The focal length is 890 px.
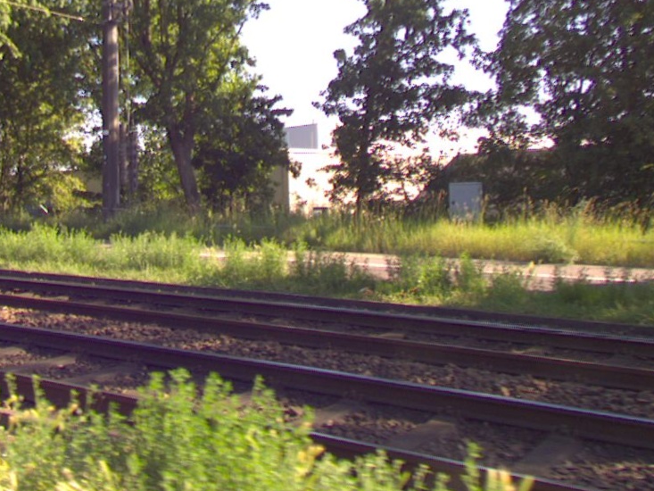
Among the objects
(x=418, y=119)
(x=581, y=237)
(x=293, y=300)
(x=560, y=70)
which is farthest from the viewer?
(x=560, y=70)

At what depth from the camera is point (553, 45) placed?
27.3m

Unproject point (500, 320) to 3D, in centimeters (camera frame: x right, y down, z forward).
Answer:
(169, 72, 973)

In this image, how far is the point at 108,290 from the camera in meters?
11.4

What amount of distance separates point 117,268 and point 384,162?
50.3 feet

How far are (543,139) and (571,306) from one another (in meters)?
22.4

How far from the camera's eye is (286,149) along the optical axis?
95.5ft

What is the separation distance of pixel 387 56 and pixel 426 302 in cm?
1670

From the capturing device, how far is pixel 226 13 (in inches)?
1113

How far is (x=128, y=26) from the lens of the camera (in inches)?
1054

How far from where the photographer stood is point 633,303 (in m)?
9.91

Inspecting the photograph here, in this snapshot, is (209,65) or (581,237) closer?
(581,237)

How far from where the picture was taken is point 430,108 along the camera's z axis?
28.8 m

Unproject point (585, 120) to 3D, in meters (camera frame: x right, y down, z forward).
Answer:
(6.29, -3.09, 23.95)

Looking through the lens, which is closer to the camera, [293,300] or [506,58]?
[293,300]

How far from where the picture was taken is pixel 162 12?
84.5 ft

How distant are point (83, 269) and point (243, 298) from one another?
11.7ft

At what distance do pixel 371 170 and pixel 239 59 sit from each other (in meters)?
5.31

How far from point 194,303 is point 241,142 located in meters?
20.8

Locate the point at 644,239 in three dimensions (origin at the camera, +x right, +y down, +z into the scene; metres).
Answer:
(5.37, -0.16, 17.05)

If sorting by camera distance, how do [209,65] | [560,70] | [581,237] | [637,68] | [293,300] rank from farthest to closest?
[560,70], [209,65], [637,68], [581,237], [293,300]

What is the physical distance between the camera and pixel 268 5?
83.7 ft

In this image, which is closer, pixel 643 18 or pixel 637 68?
pixel 637 68
